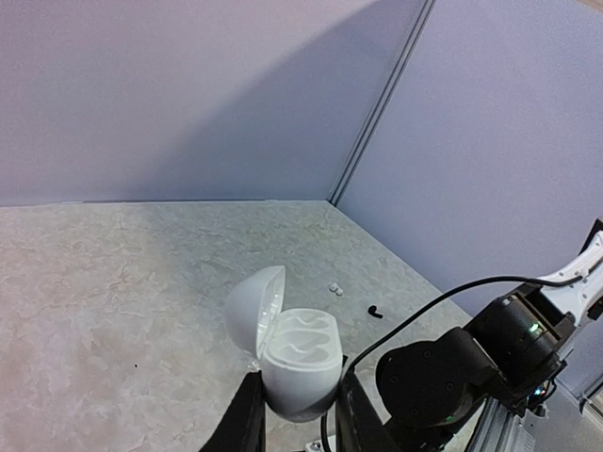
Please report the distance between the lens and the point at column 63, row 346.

275 mm

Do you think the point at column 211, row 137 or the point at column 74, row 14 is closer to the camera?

the point at column 74, row 14

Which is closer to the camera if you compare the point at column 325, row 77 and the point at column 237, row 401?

the point at column 237, row 401

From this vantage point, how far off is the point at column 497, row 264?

746 mm

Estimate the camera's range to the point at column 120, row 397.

263 mm

